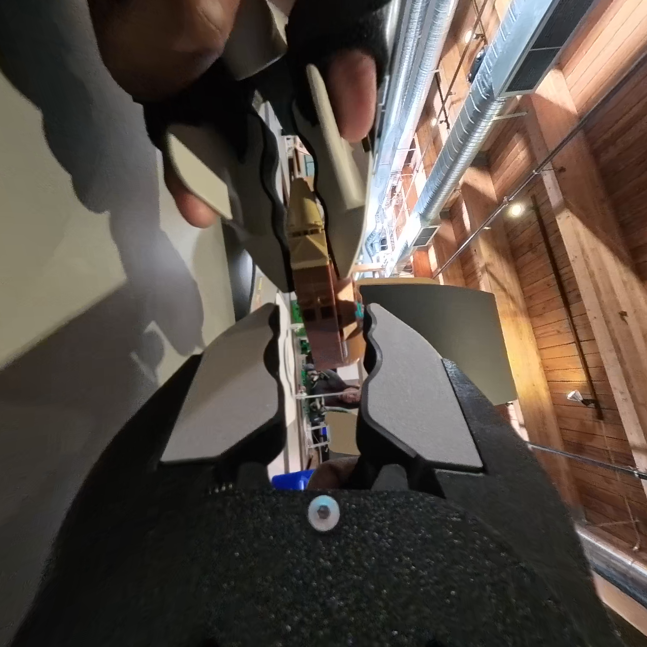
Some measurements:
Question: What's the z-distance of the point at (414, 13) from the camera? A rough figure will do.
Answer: 382 cm.

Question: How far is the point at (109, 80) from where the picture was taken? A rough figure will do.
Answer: The camera is 12 cm from the point at (109, 80).

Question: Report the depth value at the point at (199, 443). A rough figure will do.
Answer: 6 cm, roughly.

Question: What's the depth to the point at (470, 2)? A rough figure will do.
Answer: Close to 354 cm.

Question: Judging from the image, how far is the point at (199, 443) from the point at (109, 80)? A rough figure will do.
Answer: approx 16 cm

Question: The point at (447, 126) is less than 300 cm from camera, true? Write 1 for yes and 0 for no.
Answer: 0

